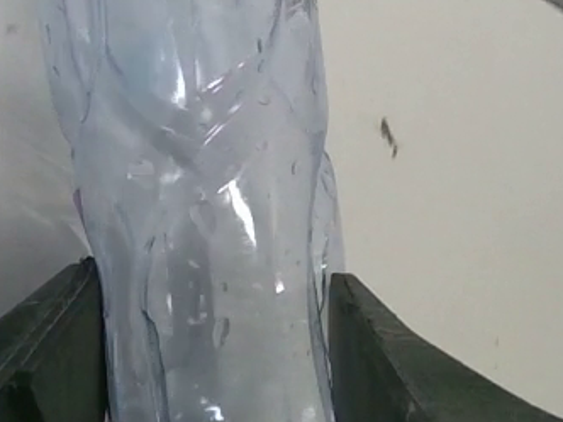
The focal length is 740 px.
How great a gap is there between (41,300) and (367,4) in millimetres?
143

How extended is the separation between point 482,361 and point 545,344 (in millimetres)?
37

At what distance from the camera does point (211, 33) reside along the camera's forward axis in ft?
0.431

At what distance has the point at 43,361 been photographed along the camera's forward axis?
0.094 metres

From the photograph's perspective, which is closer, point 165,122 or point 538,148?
point 165,122

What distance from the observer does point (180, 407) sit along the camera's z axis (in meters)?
0.134

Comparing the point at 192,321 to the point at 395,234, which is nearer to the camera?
the point at 192,321

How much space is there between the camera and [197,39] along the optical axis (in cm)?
13.1

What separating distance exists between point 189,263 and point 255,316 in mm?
16

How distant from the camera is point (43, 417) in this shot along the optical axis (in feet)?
0.306

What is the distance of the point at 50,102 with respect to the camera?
158mm

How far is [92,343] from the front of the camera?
12.2 cm

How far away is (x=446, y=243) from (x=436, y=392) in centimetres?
16.2

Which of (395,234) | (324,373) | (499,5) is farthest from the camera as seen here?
(499,5)

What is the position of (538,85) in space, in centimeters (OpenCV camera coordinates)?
(9.4, -4.6, 27.5)

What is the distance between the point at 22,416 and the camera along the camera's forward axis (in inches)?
3.39

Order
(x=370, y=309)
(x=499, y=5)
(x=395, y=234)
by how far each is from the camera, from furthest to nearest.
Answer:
(x=499, y=5), (x=395, y=234), (x=370, y=309)

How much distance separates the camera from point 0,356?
0.306ft

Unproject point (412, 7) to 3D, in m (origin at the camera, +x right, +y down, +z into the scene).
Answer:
(0.041, -0.064, 0.233)

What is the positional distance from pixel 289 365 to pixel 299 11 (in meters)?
0.068

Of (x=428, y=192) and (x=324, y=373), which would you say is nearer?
(x=324, y=373)

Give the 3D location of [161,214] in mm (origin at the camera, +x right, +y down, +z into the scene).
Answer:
(-22, 1, 131)

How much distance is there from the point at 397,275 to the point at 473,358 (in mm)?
48
